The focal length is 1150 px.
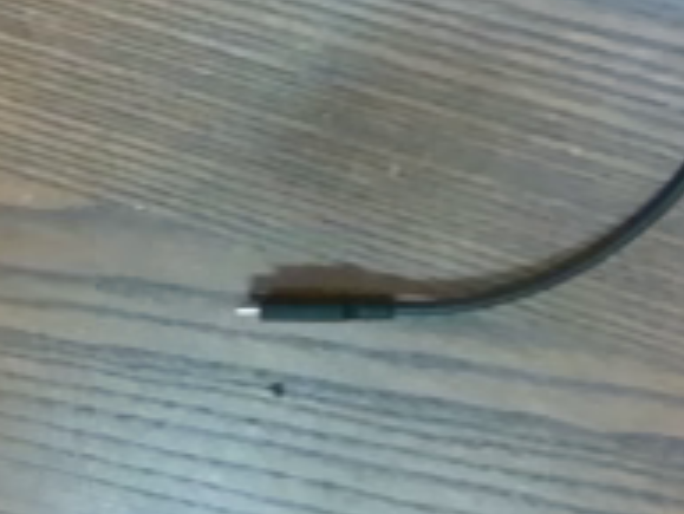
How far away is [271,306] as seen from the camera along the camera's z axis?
314 millimetres

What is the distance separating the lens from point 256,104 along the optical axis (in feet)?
1.004

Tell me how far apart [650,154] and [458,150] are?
4.4 centimetres

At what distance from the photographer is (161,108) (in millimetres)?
309

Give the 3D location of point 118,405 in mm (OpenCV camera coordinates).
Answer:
(-65, 43, 333)

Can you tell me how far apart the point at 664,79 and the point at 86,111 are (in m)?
0.142

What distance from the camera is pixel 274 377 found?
0.325m

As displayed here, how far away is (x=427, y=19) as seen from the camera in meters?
0.296

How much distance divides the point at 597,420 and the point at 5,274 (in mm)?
167

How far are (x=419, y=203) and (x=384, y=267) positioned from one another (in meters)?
0.019

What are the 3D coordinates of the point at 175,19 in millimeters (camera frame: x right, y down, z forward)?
(-44, -61, 303)

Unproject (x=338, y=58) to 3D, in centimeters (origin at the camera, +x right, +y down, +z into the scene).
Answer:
(-0.2, -4.9, 30.1)

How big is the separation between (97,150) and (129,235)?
0.025 metres

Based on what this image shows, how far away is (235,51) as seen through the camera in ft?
0.994

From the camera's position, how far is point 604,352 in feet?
1.025

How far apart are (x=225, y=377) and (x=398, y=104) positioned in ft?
0.290

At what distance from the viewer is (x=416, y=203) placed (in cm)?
30.8

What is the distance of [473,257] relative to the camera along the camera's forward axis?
1.017ft
